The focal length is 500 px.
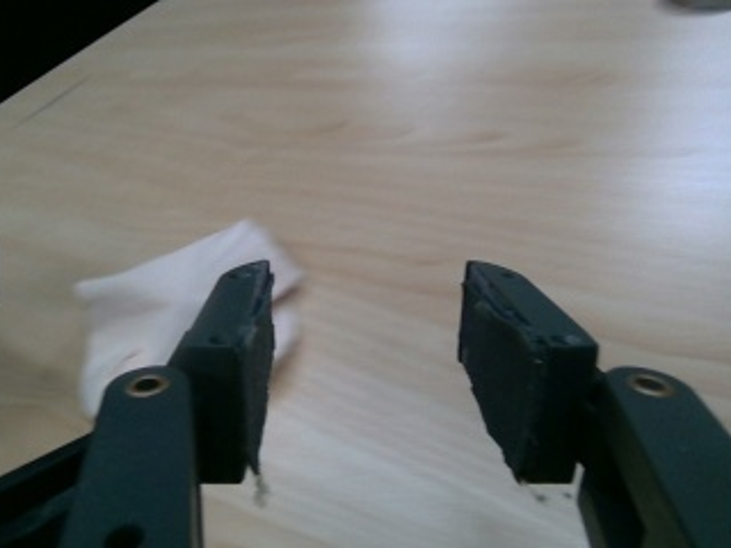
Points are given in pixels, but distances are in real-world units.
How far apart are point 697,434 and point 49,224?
1.083ft

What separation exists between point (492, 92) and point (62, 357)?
0.264 metres

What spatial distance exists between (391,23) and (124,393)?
38.6 centimetres

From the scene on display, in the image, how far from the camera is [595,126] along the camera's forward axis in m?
0.251

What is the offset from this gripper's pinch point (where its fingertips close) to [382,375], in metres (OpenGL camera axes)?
(0.006, -0.028, -0.065)

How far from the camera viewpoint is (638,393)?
0.070 meters

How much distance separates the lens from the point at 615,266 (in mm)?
192

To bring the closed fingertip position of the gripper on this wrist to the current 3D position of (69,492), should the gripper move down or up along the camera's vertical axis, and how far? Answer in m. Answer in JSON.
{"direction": "down", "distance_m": 0.020}

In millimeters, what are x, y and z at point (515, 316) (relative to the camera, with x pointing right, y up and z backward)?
(24, -7, -83)

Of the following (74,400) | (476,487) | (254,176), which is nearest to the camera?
(476,487)

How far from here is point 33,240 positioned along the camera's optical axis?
0.917ft

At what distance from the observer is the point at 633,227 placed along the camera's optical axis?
0.203m

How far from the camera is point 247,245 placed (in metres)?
0.234

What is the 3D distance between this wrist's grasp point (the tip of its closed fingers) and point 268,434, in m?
0.081

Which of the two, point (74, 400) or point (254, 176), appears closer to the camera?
point (74, 400)

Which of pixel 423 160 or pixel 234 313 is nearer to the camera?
pixel 234 313

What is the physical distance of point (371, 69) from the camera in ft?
1.117

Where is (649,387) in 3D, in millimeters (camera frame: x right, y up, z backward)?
(40, -16, -73)

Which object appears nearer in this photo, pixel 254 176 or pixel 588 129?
pixel 588 129

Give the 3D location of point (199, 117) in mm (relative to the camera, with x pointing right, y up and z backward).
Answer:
(-118, 112, -344)

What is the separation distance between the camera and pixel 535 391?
75 millimetres

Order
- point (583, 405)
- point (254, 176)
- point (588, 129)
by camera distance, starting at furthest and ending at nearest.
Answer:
point (254, 176), point (588, 129), point (583, 405)

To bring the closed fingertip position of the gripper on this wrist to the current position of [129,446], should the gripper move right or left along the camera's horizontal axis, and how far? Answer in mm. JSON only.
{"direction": "left", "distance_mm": 28}

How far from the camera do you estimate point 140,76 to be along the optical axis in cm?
42.3

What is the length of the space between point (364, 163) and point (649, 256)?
141 millimetres

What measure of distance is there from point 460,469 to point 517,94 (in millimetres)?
215

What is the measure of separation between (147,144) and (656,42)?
1.056ft
